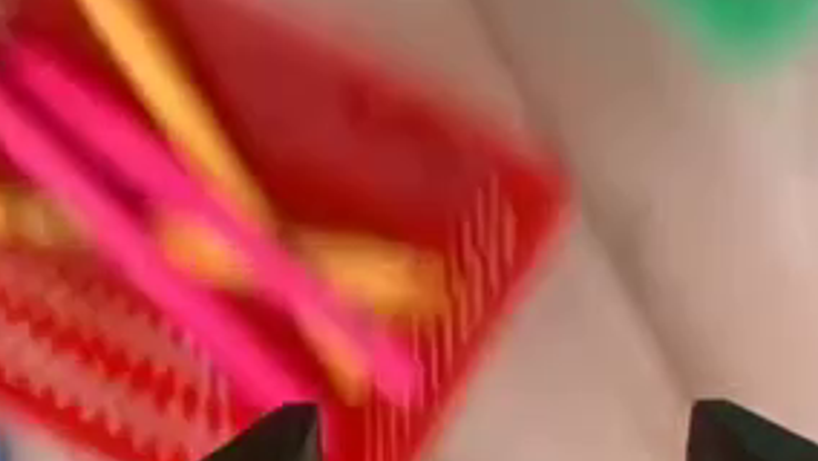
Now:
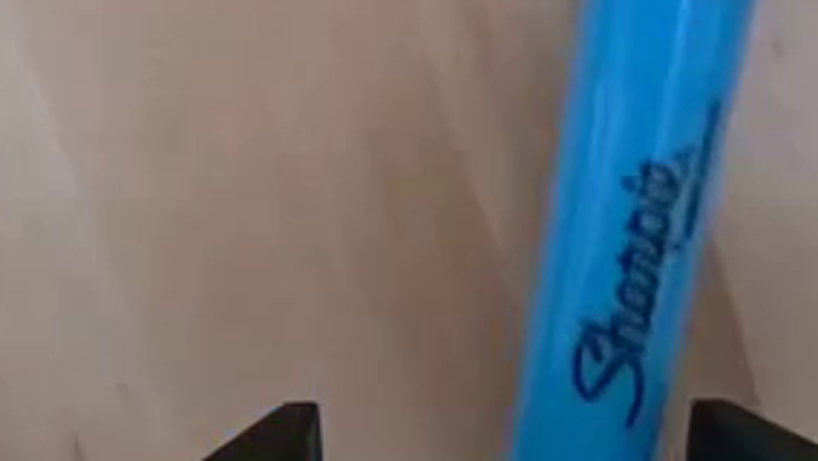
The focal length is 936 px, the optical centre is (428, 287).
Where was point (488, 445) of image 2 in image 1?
out of view
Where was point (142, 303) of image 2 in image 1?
out of view
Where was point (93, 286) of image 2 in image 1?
out of view
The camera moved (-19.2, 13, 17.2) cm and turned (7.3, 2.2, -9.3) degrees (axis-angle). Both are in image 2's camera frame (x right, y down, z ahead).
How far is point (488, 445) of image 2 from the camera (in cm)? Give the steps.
Same point in image 1: out of view, so can't triangulate
Estimated depth ~ 12.1 cm
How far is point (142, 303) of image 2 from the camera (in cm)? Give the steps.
Same point in image 1: out of view, so can't triangulate
Estimated depth ~ 12.2 cm
